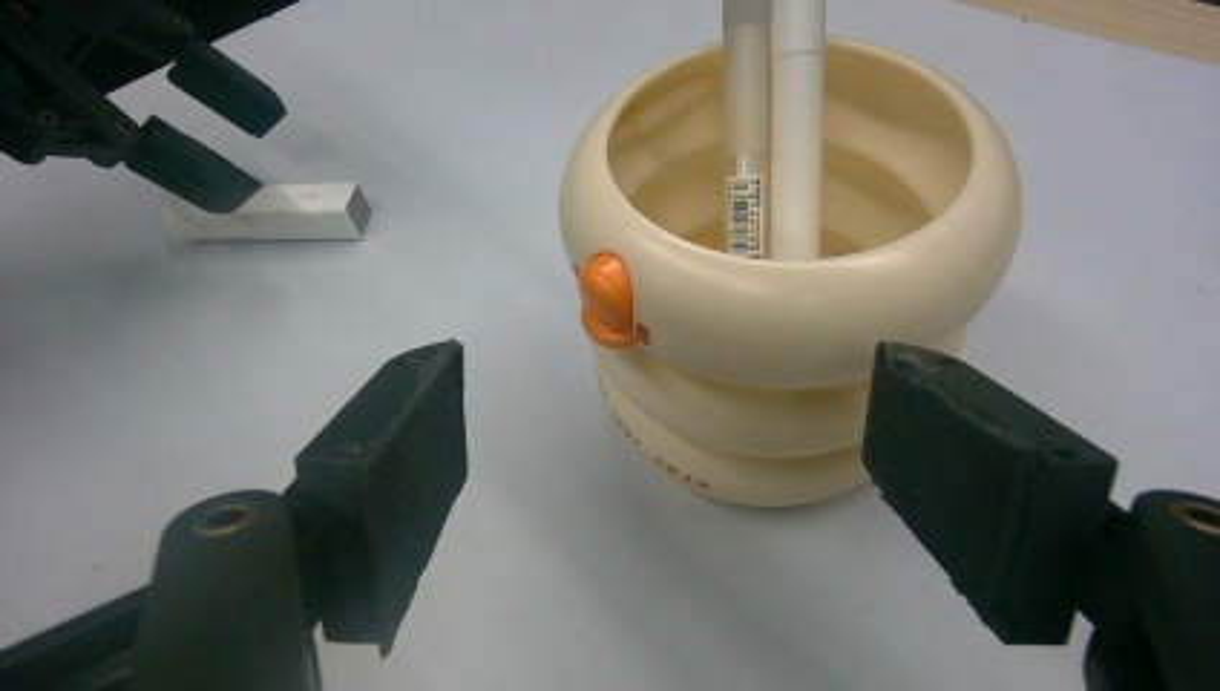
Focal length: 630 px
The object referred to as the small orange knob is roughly 2 cm long.
